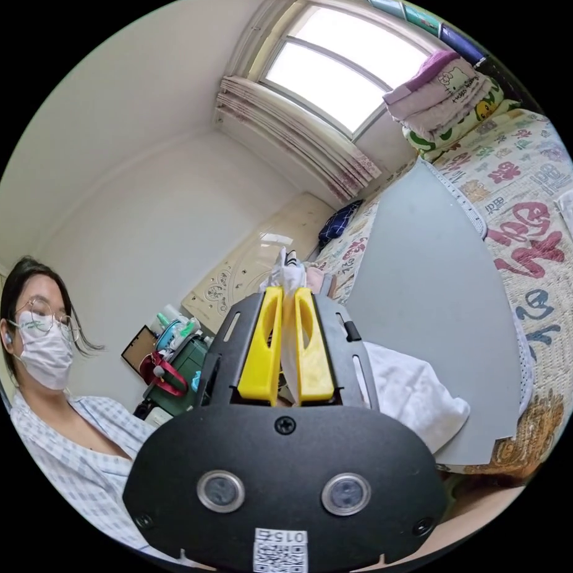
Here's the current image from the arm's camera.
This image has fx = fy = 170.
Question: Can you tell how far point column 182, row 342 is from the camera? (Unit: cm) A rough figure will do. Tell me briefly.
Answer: The camera is separated from point column 182, row 342 by 99 centimeters.

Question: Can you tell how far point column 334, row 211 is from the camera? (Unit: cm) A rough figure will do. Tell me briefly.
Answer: The camera is separated from point column 334, row 211 by 233 centimeters.

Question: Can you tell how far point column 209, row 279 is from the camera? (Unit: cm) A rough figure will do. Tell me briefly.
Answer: The camera is separated from point column 209, row 279 by 155 centimeters.

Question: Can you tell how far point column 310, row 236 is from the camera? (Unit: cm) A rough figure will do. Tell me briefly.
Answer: The camera is separated from point column 310, row 236 by 205 centimeters.

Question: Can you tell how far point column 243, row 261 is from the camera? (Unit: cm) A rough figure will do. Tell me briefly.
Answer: The camera is separated from point column 243, row 261 by 169 centimeters.

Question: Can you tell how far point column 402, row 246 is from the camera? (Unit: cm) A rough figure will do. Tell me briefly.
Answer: The camera is separated from point column 402, row 246 by 56 centimeters.

